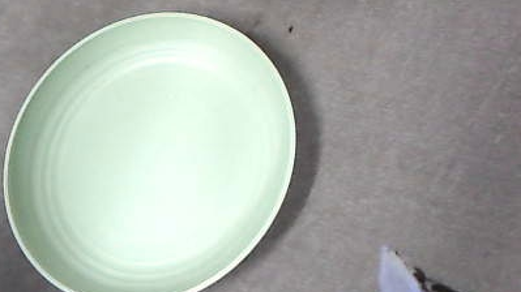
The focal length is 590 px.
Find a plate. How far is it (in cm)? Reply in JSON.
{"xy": [150, 158], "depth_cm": 38.8}
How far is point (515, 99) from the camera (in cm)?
33.5
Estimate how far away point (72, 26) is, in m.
0.45
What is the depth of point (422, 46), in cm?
36.1
